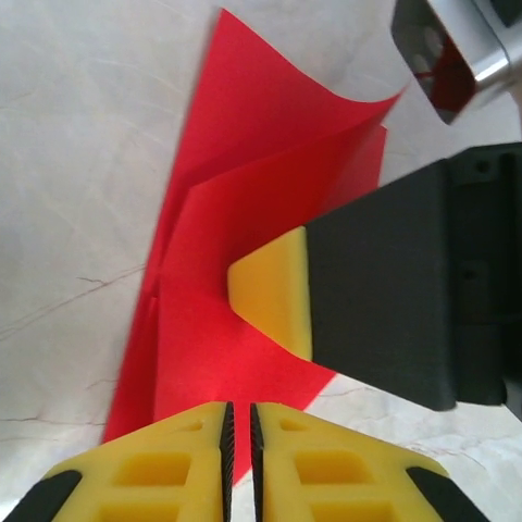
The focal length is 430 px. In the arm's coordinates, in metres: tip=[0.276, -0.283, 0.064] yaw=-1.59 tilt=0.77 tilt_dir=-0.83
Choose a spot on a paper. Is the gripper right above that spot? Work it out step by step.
Paper: pixel (223, 163)
Going straight down, the gripper lands at: (155, 383)
Gap right in the image ~ 0.023 m
Gap up in the image ~ 0.070 m
Image right, in the arm's axes = (cos(yaw), sin(yaw)) = (cos(-1.59), sin(-1.59)) = (-0.019, -1.000)
Image up, in the arm's axes = (-sin(yaw), cos(yaw)) = (1.000, -0.019)
Move = gap right * image right + gap up * image up = 0.023 * (-0.019, -1.000) + 0.070 * (1.000, -0.019) = (0.070, -0.024) m
Target = tip + move = (0.276, -0.283) + (0.070, -0.024) = (0.346, -0.307) m
Length of the move = sqrt(0.070**2 + (-0.024)**2) = 0.074 m
Lined up (within 0.02 m)? 0.074 >= 0.02, so no
